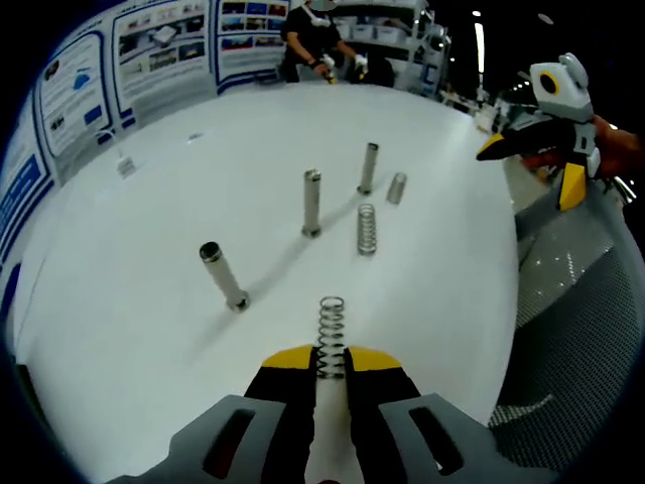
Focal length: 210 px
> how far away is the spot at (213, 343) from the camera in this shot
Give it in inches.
That's 4.6 in.
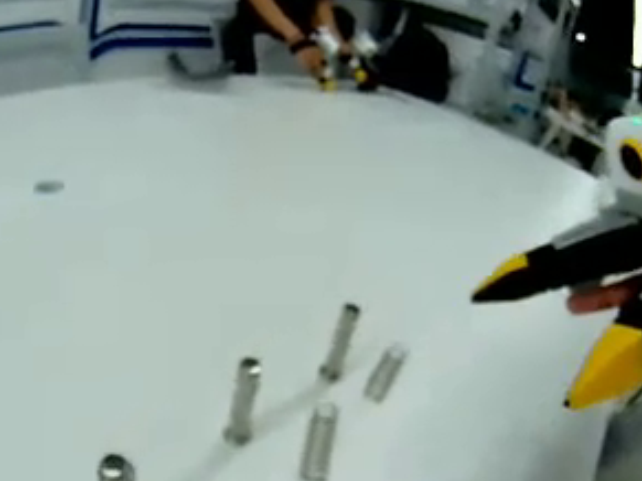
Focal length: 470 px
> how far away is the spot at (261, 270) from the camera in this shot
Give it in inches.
That's 16.3 in.
